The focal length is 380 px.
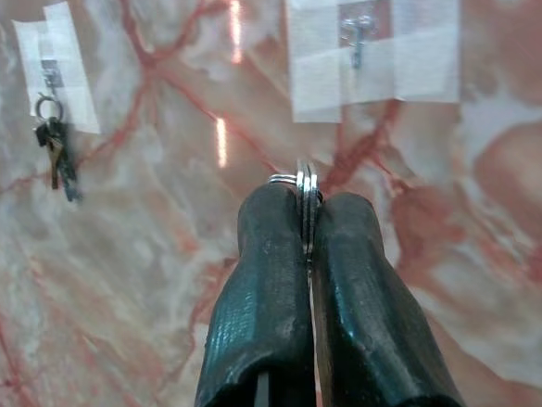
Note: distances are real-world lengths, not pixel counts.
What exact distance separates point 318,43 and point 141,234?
0.246 meters

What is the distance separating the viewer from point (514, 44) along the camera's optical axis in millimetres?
191

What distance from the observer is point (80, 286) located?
45.0cm

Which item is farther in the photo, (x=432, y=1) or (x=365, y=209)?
(x=432, y=1)

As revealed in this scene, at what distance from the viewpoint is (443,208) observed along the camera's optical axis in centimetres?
23.1

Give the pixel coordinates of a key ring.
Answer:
(304, 184)

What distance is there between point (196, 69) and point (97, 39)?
109 millimetres

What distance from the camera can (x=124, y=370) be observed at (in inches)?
18.00

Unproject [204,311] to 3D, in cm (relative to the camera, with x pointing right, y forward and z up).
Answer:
(-6.4, 35.9, -10.3)

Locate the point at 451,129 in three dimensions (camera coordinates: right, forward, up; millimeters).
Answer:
(106, 216, 43)

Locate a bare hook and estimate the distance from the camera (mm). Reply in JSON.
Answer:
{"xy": [356, 31], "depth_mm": 224}

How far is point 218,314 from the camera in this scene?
6.3 cm

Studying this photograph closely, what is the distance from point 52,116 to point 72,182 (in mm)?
69

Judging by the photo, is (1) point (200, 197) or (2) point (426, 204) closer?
(2) point (426, 204)

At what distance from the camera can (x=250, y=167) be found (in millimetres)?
289

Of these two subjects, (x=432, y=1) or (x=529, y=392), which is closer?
(x=432, y=1)

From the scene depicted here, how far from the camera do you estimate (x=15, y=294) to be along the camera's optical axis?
539mm

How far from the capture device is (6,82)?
0.404 metres

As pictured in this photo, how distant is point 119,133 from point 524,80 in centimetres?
31.2
